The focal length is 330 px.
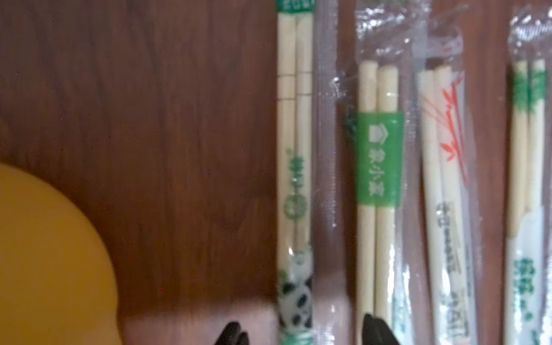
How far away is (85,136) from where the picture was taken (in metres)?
0.106

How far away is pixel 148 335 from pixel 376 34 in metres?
0.118

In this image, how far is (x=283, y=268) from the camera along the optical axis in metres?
0.112

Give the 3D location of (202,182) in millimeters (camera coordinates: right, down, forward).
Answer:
(-23, 2, 108)

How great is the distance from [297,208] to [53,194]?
0.074 m

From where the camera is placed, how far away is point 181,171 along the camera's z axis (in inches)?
4.25

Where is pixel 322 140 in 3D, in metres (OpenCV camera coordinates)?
(0.015, -0.010, 0.105)

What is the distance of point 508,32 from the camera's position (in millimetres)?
96

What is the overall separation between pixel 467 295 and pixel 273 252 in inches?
2.84

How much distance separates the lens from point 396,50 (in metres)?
0.098

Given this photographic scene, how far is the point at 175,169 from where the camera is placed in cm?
10.8

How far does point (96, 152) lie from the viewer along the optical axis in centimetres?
10.7

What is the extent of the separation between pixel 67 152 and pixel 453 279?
133mm

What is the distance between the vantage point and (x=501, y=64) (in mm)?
98

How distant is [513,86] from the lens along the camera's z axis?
0.327 ft

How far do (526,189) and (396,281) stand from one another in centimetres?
5.4

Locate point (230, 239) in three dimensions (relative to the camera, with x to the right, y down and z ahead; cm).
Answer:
(-1.4, 2.0, 11.2)
